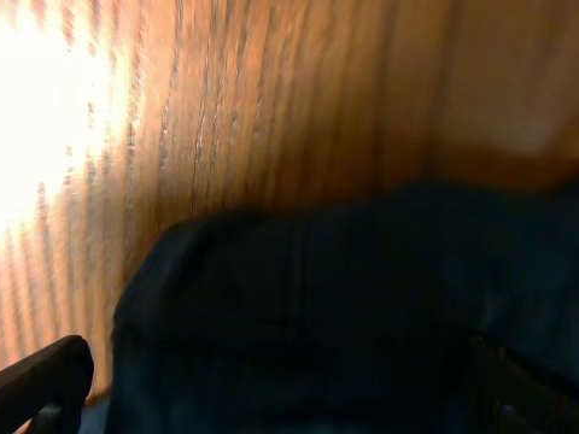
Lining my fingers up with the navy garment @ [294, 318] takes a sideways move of 0.5cm right.
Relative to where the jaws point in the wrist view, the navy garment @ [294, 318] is 1.0cm up.
